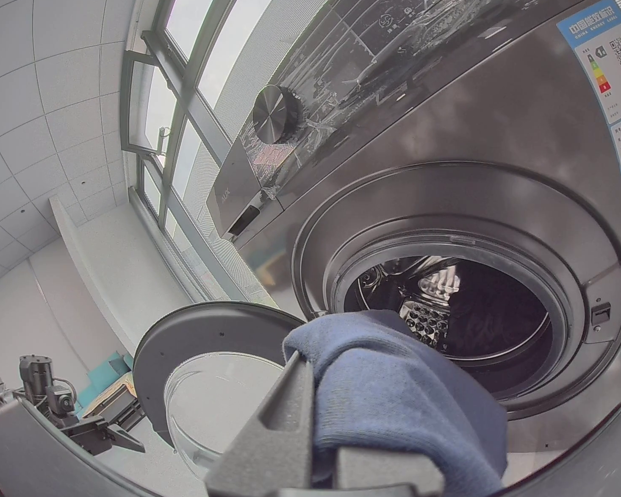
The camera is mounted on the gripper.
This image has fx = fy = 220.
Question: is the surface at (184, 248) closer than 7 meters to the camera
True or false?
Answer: True

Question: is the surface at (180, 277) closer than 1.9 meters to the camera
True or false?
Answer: False

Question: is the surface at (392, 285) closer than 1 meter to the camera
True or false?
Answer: True

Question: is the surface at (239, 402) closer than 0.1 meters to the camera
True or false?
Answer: False

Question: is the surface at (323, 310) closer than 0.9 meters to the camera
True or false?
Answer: True

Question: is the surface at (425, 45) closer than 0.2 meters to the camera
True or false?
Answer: True

